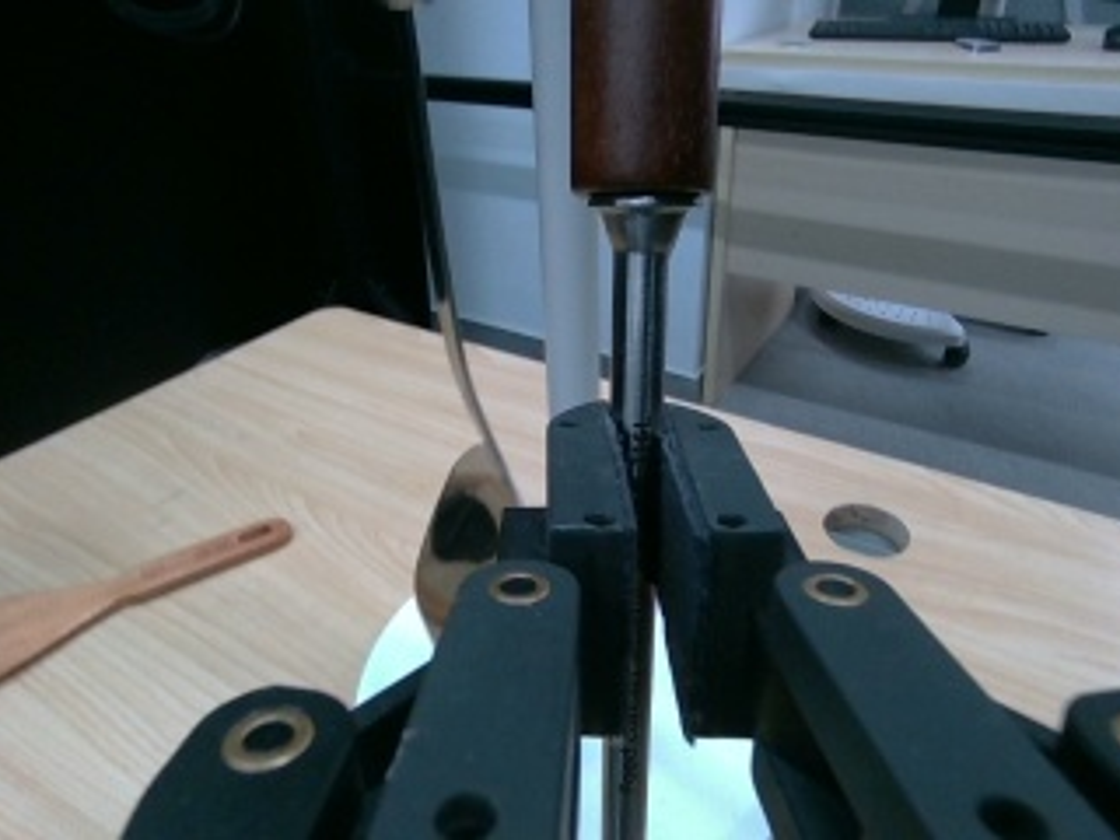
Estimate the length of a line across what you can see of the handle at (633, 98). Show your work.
Real size ≈ 1.7 cm
Edge pixels: (575, 98), (715, 98)
Apparent size = 715 - 575 = 140 px
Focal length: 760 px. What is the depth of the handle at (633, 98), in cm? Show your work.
Depth = focal length * real size / apparent size = 760 * 1.7 / 140 = 9.2 cm
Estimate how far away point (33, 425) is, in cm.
144.9
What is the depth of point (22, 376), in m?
1.399
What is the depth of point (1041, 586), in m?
0.413
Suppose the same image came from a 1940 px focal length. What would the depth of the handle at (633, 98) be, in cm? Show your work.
Depth = focal length * real size / apparent size = 1940 * 1.7 / 140 = 23.6 cm
